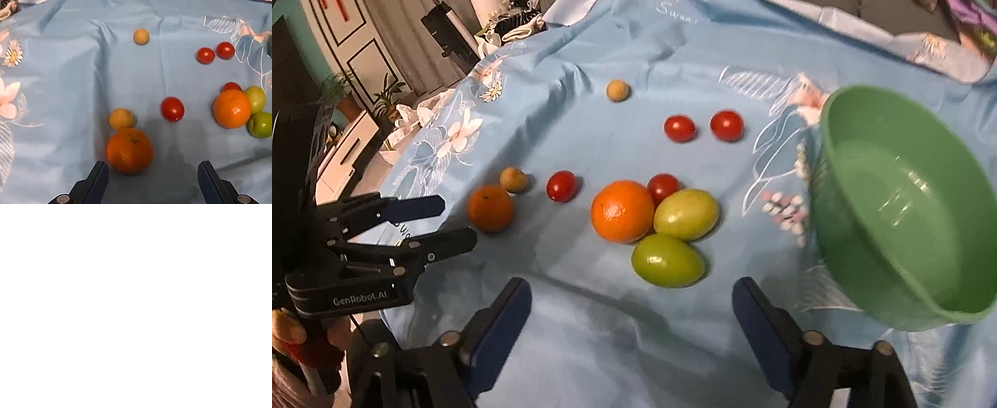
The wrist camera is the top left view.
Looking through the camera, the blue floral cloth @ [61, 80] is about 21.9cm away.
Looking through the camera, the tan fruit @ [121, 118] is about 17.8cm away.
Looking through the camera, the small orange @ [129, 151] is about 14.6cm away.
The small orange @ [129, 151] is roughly 4.1cm across.
